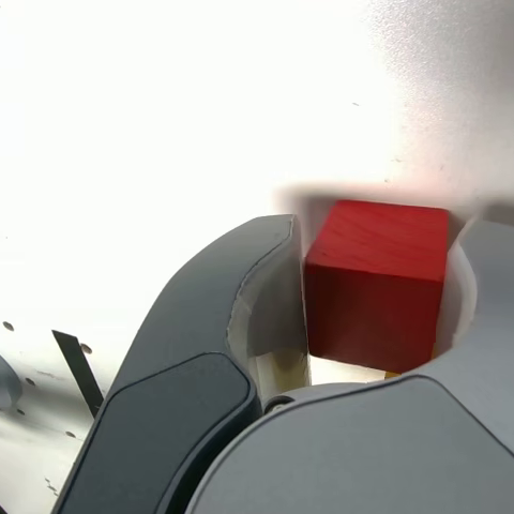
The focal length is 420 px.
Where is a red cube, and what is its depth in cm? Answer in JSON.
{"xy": [376, 259], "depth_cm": 11.5}
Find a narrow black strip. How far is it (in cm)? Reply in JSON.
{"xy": [69, 343], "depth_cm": 27.4}
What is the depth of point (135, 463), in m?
0.061
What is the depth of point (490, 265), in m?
0.085
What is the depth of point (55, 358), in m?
0.292
